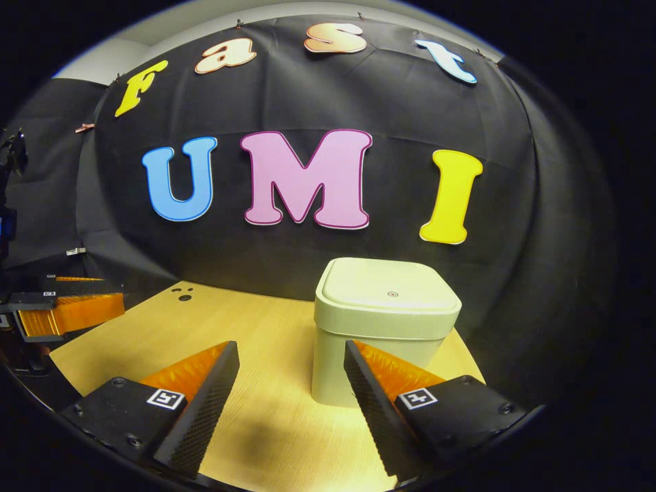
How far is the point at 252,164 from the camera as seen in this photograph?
543 mm

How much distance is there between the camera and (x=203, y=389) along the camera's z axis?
0.220ft

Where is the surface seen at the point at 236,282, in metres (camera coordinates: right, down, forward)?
(-0.342, 0.156, 0.757)

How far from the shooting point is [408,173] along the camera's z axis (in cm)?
51.8

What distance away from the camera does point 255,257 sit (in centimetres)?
68.5

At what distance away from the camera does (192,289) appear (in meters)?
0.769

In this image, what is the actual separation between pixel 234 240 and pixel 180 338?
393 millimetres

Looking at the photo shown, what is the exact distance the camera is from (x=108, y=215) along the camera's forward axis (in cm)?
55.1

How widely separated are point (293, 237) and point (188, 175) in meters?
0.399

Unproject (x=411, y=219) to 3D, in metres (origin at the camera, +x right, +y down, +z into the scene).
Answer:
(0.234, -0.084, 0.570)

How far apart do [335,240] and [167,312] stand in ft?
2.097

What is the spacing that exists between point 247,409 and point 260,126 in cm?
77.5

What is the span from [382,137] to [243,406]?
2.519 feet

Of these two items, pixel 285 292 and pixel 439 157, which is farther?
pixel 285 292

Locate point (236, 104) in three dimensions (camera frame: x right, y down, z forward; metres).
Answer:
(-0.243, -0.480, 0.468)

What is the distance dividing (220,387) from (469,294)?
805 mm

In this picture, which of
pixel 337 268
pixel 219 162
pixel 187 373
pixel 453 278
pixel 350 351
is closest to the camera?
pixel 187 373

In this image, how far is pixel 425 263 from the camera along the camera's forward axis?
62.1 centimetres

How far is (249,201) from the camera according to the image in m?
0.592

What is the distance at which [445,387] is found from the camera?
0.067 m

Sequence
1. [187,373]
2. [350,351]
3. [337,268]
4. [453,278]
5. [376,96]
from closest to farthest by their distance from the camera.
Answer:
[187,373]
[350,351]
[337,268]
[376,96]
[453,278]

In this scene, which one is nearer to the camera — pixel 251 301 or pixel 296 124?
pixel 296 124

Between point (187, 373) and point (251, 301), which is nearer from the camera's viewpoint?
point (187, 373)
